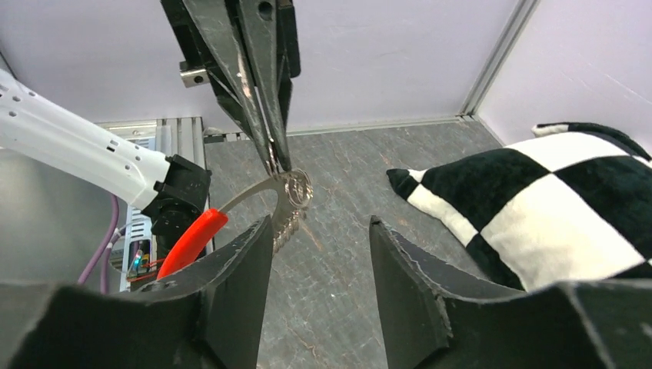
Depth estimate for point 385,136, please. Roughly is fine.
approx. 0.78m
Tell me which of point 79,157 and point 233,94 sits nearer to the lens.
point 233,94
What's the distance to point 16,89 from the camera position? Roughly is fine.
approx. 0.33m
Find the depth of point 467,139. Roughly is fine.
approx. 0.82m
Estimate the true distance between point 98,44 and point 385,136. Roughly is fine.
approx. 0.59m
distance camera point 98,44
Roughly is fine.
approx. 0.56m
